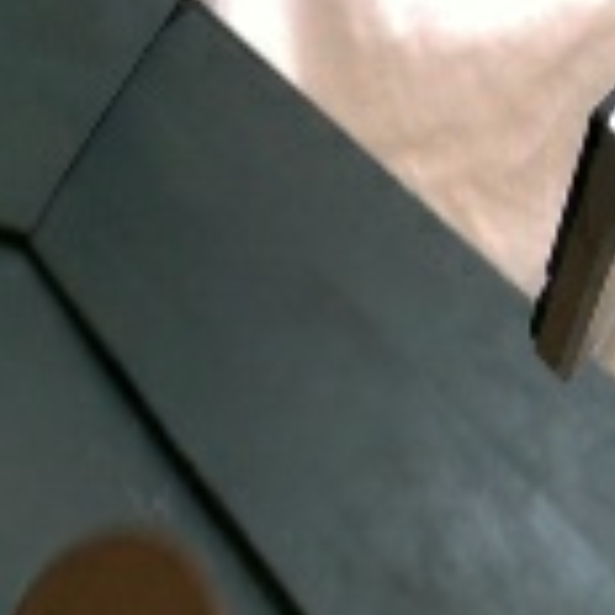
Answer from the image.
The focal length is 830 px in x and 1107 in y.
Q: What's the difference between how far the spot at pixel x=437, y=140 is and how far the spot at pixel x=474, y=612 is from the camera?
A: The spot at pixel x=437, y=140 sits deeper in the scene than the spot at pixel x=474, y=612, by 24.7 centimeters.
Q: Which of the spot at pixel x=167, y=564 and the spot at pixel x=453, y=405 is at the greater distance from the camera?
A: Between the spot at pixel x=167, y=564 and the spot at pixel x=453, y=405, the greater distance from the camera belongs to the spot at pixel x=453, y=405.
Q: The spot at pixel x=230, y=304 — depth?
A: The camera sees the spot at pixel x=230, y=304 at a depth of 46.8 centimeters.
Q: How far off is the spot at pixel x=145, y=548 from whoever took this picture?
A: From where the picture was taken, the spot at pixel x=145, y=548 is about 15.2 centimeters away.
